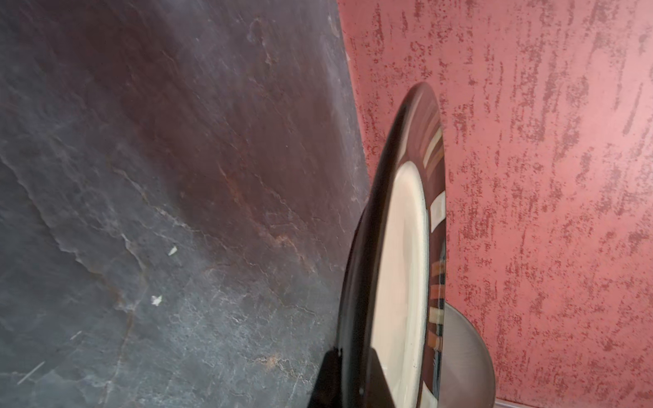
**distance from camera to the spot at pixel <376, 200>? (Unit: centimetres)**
Approx. 7.7 cm.

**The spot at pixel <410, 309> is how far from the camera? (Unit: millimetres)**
Approx. 204 mm.

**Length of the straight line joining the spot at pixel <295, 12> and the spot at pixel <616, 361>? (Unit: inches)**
Approx. 34.7 in.

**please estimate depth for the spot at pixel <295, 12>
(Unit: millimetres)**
Approx. 316 mm.

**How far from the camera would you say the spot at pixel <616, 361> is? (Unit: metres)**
Approx. 0.561 m.

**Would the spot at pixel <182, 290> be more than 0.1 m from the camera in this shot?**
Yes.

